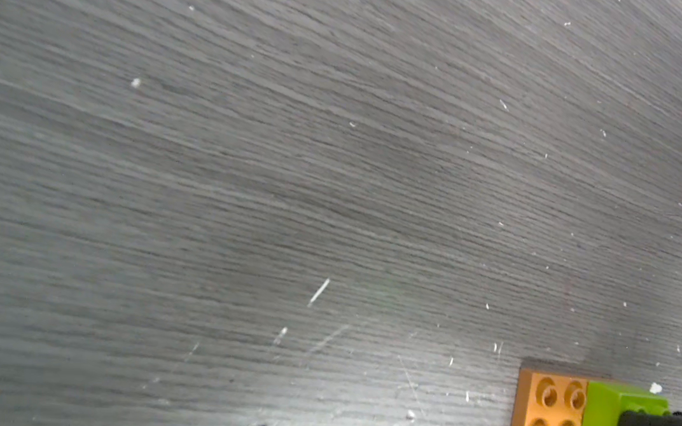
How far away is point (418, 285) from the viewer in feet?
0.55

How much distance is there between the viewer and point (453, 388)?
0.547ft

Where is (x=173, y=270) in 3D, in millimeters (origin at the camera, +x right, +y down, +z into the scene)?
(-48, 17, 149)

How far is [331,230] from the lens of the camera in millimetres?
160

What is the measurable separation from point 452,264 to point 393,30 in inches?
3.56

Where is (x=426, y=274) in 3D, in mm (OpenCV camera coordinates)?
(35, 23, 167)

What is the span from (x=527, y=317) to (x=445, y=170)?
0.239 feet

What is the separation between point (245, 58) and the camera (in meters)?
0.16

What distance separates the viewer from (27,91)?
0.14 meters

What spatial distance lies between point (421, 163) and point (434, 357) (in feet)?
0.24

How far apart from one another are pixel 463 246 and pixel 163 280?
105 mm

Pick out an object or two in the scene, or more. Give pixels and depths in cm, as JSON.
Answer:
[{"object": "green brick", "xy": [607, 422], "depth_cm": 15.1}]

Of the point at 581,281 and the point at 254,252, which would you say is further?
the point at 581,281

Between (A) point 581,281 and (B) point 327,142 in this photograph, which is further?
(A) point 581,281

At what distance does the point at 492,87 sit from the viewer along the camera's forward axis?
17.9 centimetres

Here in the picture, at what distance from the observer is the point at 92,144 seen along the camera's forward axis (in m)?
0.15

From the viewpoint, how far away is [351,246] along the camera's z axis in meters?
0.16
